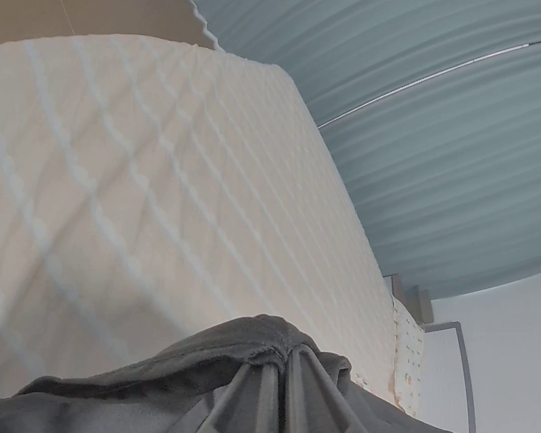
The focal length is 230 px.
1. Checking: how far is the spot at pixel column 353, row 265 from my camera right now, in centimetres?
~92.8 centimetres
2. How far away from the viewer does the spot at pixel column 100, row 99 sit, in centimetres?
~26.9 centimetres
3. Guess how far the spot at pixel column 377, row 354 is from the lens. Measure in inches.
~34.2 inches
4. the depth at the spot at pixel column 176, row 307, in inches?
~10.9 inches
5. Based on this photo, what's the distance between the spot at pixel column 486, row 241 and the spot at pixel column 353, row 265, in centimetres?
~128.2 centimetres
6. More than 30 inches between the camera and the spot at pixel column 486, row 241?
yes
